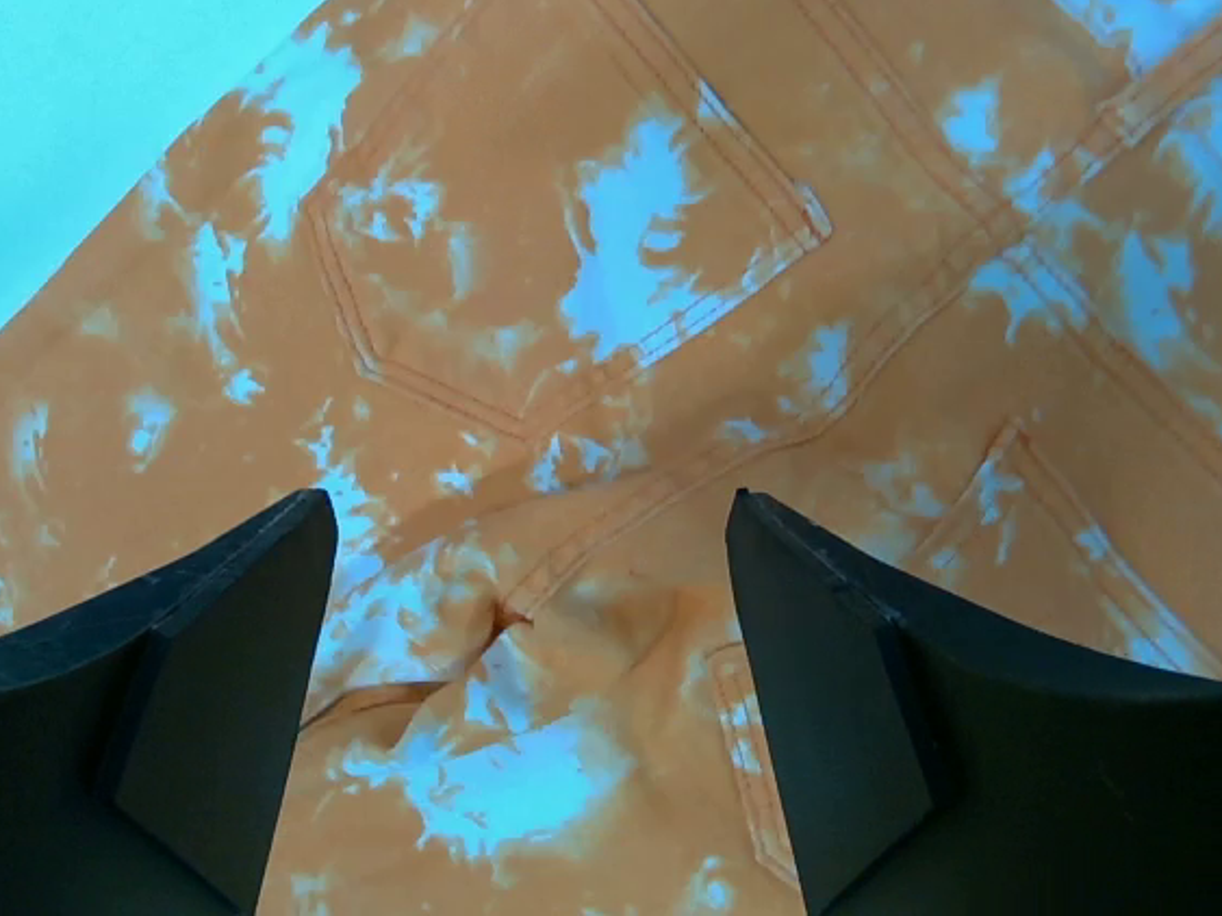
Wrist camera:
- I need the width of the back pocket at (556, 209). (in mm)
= 143
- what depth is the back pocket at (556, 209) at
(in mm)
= 273
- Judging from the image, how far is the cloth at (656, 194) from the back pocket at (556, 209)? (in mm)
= 32
